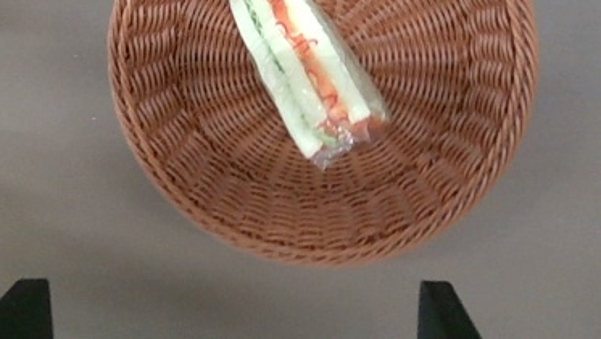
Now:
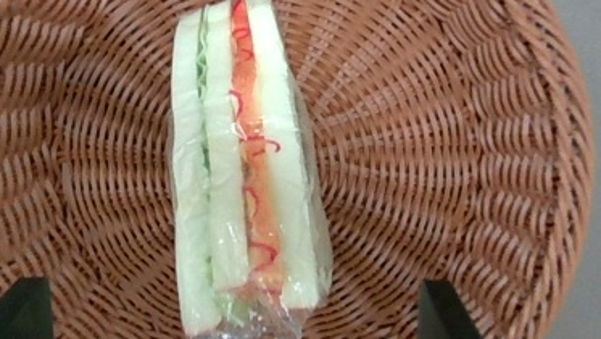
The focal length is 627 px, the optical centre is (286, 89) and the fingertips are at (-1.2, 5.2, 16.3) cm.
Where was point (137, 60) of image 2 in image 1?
[215, 32]
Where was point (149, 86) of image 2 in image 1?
[228, 45]
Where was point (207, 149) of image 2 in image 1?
[276, 60]
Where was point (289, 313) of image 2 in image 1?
[357, 125]
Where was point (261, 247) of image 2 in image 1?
[328, 97]
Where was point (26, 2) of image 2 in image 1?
[136, 27]
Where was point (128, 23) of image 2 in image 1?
[199, 12]
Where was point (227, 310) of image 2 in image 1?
[324, 137]
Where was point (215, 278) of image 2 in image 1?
[309, 123]
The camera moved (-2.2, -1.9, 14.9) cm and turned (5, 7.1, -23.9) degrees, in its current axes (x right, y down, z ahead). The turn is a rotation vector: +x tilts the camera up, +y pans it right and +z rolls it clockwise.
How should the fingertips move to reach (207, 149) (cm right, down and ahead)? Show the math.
Same point in image 1: (276, 60)
Lens distortion: small
Corrected for the turn = (276, 60) rotated by (-5, -7.1, 23.9) degrees = (201, 96)
Disparity in y = 96 - 149 = -53 px
Pixels from centre = 96 - 89 = 7 px
Depth = (focal length · move down - pixels from centre · move ahead) / disparity = (627 · (-1.9) - 7 · 14.9) / (-53) = (-1191.3 - 104.3) / (-53) = -1295.6 / (-53) = 24.4 cm
Right of the camera = (x - centre x) · depth / focal length = (207 - 286) · 24.4 / 627 = -3.1 cm
Down from the camera = (y - centre y) · depth / focal length = (149 - 89) · 24.4 / 627 = 2.3 cm
Offset = (right, down, depth) - fingertips = (-3.1, 2.3, 24.4) - (-1.2, 5.2, 16.3) = (-1.9, -2.9, 8.1) cm
Would closing now pinch that exact spot? no
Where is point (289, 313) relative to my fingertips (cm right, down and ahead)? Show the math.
Same point in image 1: (357, 125)
Lens distortion: small
Corrected for the turn = (357, 125) rotated by (-5, -7.1, 23.9) degrees = (249, 188)
Disparity in y = 188 - 313 = -125 px
Pixels from centre = 188 - 89 = 99 px
Depth = (focal length · move down - pixels from centre · move ahead) / disparity = (627 · (-1.9) - 99 · 14.9) / (-125) = (-1191.3 - 1475.1) / (-125) = -2666.4 / (-125) = 21.3 cm
Right of the camera = (x - centre x) · depth / focal length = (289 - 286) · 21.3 / 627 = 0.1 cm
Down from the camera = (y - centre y) · depth / focal length = (313 - 89) · 21.3 / 627 = 7.6 cm
Offset = (right, down, depth) - fingertips = (0.1, 7.6, 21.3) - (-1.2, 5.2, 16.3) = (1.3, 2.4, 5.0) cm
Would closing now pinch that exact spot? no
